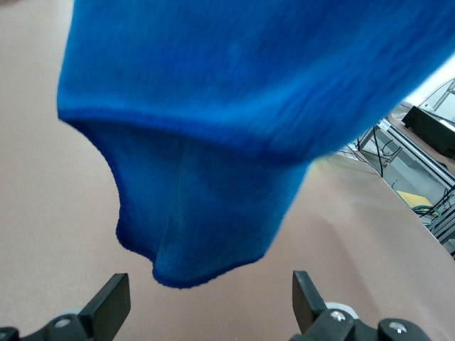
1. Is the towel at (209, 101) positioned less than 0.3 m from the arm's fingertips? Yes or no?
Yes
